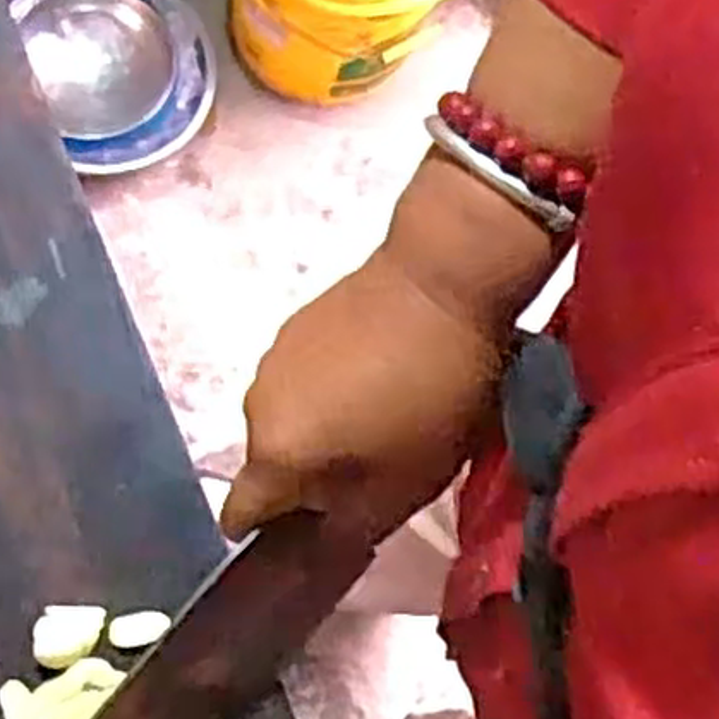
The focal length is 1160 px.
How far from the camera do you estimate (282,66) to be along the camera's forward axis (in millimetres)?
1398

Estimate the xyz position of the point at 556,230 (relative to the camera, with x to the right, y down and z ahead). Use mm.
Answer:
(60, -40, 370)

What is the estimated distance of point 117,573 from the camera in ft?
1.598

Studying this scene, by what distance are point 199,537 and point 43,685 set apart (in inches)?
3.50

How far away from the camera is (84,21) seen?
4.310ft

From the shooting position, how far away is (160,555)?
0.492 meters

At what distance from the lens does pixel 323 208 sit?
1425 mm

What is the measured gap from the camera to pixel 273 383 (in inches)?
15.83

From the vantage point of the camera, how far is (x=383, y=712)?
1219 millimetres

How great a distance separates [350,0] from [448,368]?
92.0 centimetres

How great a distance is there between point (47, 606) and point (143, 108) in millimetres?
993

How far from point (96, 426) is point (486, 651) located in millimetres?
210

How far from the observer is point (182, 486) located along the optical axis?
0.506 m

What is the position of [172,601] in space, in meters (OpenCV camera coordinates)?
(-0.079, 0.102, 0.485)

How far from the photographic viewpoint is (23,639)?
475 mm

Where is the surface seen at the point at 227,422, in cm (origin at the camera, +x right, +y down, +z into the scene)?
(-14.9, 7.2, 130.6)
